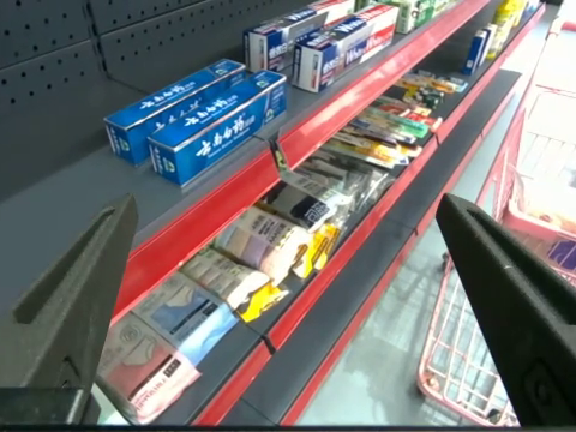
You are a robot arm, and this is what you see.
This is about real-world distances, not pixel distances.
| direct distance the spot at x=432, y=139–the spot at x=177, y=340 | 96 centimetres. |
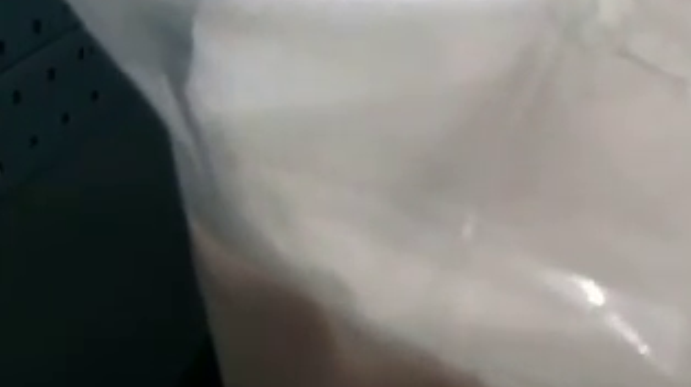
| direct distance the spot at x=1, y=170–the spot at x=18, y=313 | 9 centimetres. |
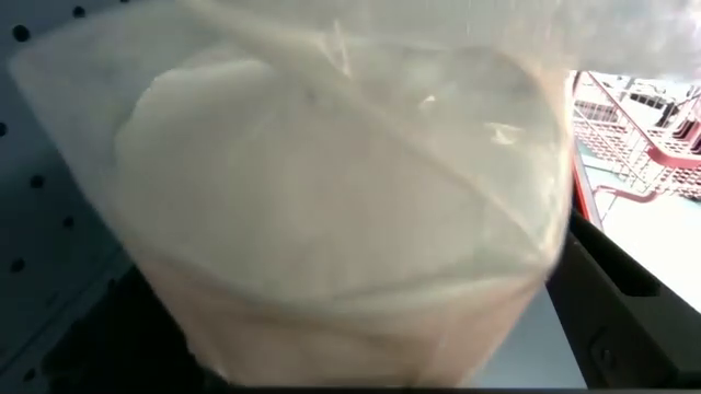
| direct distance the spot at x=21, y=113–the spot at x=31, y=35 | 3 centimetres. |
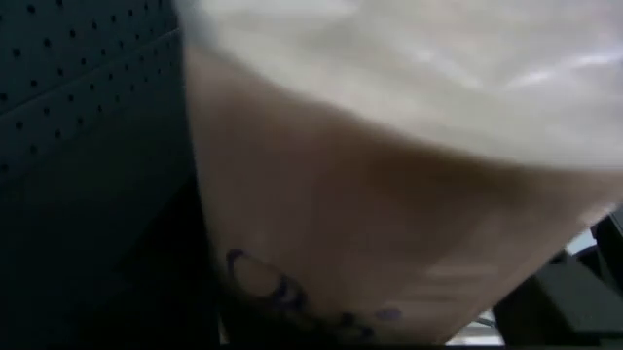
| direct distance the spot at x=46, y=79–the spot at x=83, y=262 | 17 centimetres. |
